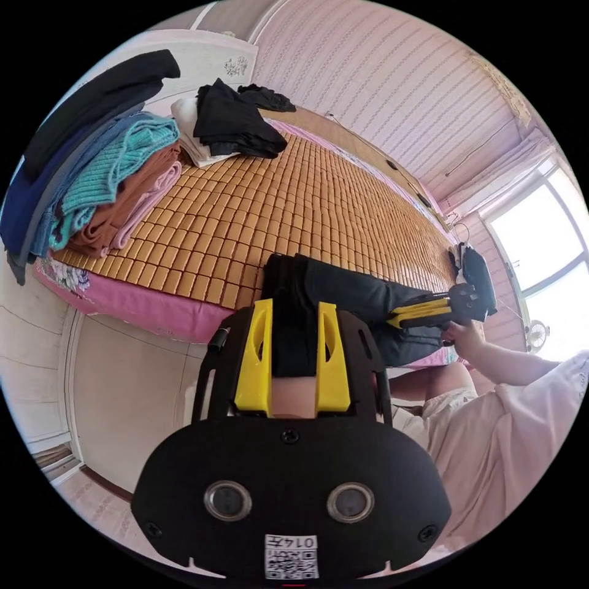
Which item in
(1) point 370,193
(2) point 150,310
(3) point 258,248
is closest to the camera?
(2) point 150,310

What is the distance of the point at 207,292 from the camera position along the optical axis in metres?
0.235

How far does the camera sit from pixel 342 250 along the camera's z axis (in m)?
0.376

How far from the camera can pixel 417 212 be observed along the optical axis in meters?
0.796

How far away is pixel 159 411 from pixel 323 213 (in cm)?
91.8

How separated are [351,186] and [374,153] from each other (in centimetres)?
95.8

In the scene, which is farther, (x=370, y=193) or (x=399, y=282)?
(x=370, y=193)

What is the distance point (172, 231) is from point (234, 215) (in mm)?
119

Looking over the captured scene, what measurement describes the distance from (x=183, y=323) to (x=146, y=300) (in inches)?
2.81

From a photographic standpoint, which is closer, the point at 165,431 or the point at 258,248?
the point at 258,248

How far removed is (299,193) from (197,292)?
1.138ft

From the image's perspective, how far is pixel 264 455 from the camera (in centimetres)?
4.0

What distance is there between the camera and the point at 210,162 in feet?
1.025

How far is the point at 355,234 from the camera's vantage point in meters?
0.421

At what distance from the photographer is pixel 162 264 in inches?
8.62

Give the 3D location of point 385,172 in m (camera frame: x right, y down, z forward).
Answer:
(0.581, -0.843, 0.853)

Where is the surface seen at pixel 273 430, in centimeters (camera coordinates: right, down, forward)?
(-0.8, 4.3, 4.7)

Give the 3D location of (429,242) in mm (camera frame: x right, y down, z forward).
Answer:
(684, -304, 703)

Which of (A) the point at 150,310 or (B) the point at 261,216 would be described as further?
(B) the point at 261,216

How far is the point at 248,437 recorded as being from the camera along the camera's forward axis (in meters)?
0.045

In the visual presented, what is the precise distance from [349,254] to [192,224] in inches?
13.13

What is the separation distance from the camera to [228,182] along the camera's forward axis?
1.047ft

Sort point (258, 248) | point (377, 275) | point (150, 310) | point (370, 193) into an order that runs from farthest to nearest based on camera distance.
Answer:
point (370, 193), point (377, 275), point (258, 248), point (150, 310)
